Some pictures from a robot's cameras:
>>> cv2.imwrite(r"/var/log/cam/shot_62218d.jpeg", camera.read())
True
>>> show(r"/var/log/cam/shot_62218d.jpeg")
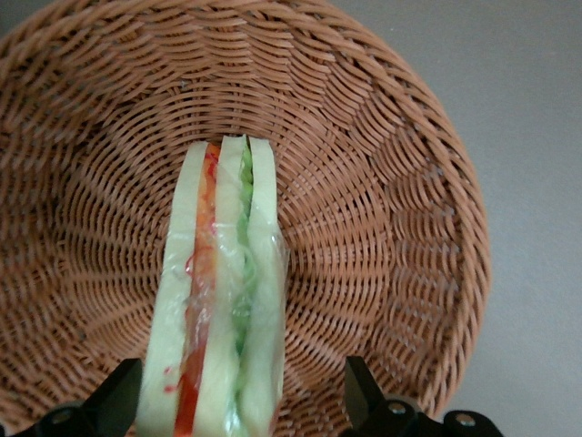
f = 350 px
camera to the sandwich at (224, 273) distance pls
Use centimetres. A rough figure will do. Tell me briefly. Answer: Maybe 14 cm.
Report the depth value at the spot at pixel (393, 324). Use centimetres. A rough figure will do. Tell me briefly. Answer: Looks like 22 cm.
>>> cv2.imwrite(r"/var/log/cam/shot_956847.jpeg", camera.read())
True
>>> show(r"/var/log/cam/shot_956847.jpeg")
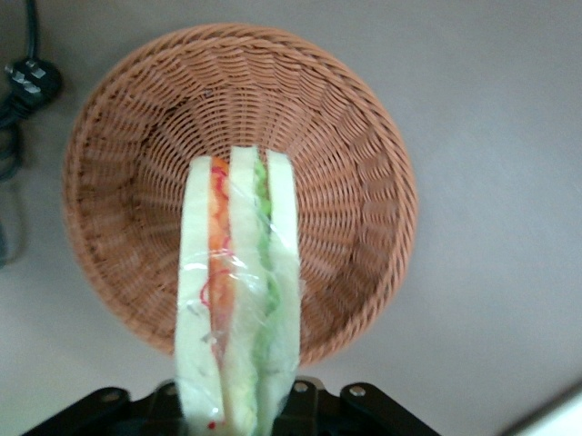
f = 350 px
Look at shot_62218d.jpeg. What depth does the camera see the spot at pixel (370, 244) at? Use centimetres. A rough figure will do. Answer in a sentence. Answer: The depth is 21 cm.
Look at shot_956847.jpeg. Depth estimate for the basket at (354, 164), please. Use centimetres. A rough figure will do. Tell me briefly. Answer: Roughly 31 cm from the viewpoint.
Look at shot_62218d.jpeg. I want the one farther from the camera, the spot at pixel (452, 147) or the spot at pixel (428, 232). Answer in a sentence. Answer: The spot at pixel (428, 232) is the more distant one.
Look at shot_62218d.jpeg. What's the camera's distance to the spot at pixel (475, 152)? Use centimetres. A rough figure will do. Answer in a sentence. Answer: I'd say 22 cm.
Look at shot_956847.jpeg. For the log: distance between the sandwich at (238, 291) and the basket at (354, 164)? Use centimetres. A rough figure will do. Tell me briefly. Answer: About 22 cm, straight-line.
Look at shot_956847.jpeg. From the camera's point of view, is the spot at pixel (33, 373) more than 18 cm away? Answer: yes
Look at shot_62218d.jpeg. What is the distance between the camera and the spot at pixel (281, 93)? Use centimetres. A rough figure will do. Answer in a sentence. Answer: The camera is 20 cm from the spot at pixel (281, 93).
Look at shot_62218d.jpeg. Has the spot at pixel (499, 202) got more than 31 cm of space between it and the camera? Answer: no
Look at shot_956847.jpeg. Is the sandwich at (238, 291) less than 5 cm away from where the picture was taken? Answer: no
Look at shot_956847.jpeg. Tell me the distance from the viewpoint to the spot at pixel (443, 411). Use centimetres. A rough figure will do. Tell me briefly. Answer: About 38 cm.
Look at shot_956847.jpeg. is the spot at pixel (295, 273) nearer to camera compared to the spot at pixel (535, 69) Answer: yes
